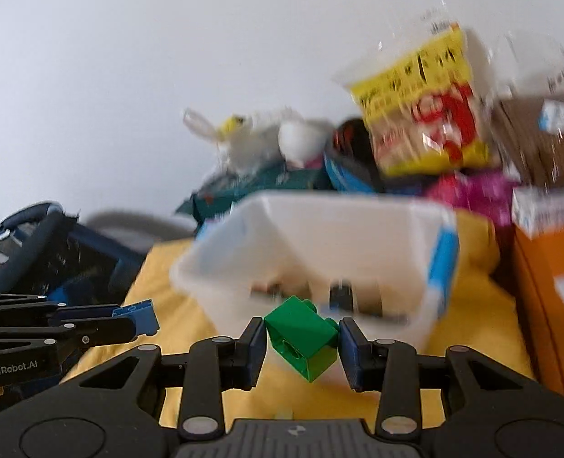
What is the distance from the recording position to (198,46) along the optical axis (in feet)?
2.209

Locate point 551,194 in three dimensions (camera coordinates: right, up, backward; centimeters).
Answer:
(30.9, 4.5, -29.8)

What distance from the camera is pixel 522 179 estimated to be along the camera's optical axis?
31.6 centimetres

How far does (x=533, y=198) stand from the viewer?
0.304m

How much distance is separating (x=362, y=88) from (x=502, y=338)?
51.1 centimetres

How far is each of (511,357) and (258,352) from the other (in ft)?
1.014

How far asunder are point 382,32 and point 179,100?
494mm

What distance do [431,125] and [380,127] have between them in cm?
11.1

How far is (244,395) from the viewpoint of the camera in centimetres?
33.7

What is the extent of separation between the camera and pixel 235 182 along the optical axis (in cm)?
67.9

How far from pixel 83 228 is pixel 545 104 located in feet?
3.215

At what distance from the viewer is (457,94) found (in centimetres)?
43.3

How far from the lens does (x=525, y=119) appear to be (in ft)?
1.160

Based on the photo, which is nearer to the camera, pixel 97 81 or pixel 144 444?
pixel 144 444

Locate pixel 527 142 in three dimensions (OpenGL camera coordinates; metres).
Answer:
(0.303, 0.114, -0.331)

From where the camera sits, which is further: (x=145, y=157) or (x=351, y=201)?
(x=145, y=157)

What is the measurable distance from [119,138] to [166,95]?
0.743ft

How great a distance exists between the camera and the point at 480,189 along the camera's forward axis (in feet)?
1.457

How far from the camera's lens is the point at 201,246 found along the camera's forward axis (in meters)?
0.378

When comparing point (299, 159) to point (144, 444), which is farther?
point (299, 159)

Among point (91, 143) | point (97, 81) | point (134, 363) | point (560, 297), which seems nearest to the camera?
point (134, 363)

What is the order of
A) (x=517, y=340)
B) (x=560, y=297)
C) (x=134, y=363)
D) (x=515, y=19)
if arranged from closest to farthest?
(x=134, y=363)
(x=560, y=297)
(x=517, y=340)
(x=515, y=19)

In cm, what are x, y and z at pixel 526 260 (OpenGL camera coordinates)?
(29.7, -3.4, -33.2)
